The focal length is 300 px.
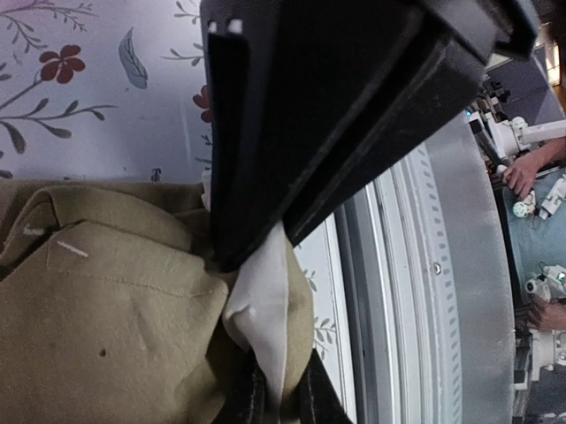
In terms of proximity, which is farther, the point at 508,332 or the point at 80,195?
the point at 508,332

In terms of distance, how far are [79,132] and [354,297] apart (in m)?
0.16

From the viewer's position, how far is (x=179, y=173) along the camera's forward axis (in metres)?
0.10

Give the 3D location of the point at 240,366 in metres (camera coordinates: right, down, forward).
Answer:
(-0.012, 0.047, 0.080)

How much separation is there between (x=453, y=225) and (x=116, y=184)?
292mm

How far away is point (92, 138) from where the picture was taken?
3.23 inches

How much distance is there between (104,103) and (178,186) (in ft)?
0.13

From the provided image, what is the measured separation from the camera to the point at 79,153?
78 mm

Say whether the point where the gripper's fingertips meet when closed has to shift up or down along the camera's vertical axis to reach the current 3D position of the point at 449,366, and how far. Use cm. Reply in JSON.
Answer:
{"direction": "down", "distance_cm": 7.9}

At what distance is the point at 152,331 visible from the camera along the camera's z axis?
2.61 inches

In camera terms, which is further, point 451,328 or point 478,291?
point 478,291

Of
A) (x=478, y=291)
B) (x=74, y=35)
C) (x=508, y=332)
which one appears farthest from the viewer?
(x=508, y=332)

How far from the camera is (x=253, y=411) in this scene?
6.2 cm

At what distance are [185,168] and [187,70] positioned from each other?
0.04 metres

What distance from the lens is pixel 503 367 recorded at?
1.154ft

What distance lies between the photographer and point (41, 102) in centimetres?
7.2

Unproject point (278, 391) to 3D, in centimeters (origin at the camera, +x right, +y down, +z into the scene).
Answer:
(-0.1, 4.8, 6.9)

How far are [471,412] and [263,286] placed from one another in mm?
317

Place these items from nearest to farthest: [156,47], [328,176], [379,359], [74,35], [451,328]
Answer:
[328,176] < [74,35] < [156,47] < [379,359] < [451,328]

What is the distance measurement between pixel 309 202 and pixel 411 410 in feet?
0.58

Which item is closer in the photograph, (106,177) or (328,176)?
(328,176)

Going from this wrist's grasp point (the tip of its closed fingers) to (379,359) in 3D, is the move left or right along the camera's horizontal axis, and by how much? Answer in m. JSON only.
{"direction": "right", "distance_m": 0.057}

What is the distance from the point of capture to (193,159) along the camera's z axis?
10.5 centimetres

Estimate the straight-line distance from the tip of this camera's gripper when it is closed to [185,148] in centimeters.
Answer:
8.2

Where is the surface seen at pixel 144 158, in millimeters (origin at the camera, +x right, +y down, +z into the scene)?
(-45, -16, 93)

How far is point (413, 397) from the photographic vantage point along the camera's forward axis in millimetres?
157

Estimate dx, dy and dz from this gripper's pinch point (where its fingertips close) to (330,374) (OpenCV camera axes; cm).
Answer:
(2.2, 2.2, 2.6)
